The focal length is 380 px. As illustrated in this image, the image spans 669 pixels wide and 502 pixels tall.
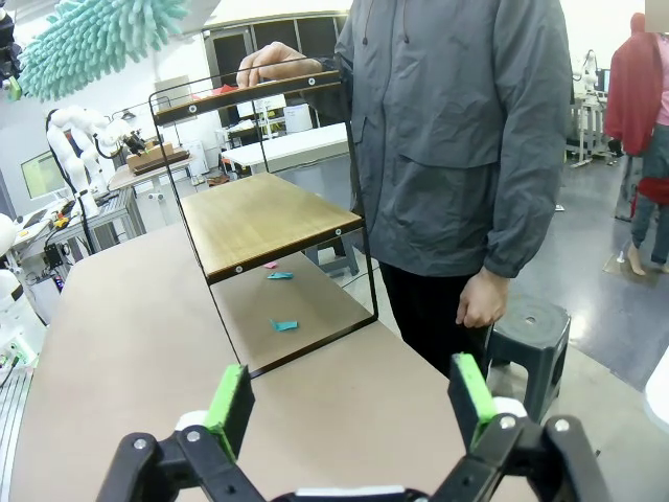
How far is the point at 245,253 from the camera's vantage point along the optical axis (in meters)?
0.43

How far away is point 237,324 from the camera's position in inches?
23.10

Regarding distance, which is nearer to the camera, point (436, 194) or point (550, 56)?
point (550, 56)

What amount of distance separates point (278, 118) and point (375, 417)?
5.53 meters

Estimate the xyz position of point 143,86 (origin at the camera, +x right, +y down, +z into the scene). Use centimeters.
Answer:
(-298.3, -272.2, 491.8)

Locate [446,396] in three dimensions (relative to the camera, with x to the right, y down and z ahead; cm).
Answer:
(12.7, 15.4, 39.4)

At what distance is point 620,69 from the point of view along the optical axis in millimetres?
1275

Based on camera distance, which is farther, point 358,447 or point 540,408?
point 540,408

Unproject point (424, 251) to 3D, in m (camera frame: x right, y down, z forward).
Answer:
(0.156, -0.015, 0.636)

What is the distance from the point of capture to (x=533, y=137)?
43.0 centimetres

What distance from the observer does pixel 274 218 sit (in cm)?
51.7

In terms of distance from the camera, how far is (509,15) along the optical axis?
0.38 meters

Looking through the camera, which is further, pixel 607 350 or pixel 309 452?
pixel 607 350

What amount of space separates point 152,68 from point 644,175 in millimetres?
6216

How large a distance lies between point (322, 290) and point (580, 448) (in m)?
0.57

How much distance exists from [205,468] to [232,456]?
0.96 inches

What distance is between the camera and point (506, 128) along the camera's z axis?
0.46m

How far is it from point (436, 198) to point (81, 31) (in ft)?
1.76

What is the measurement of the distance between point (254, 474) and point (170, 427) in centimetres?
13.9

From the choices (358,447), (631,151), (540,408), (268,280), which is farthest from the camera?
(631,151)

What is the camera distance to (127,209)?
6.992ft

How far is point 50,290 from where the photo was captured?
2049 mm

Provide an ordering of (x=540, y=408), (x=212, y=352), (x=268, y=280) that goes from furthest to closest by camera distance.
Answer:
(x=540, y=408)
(x=268, y=280)
(x=212, y=352)
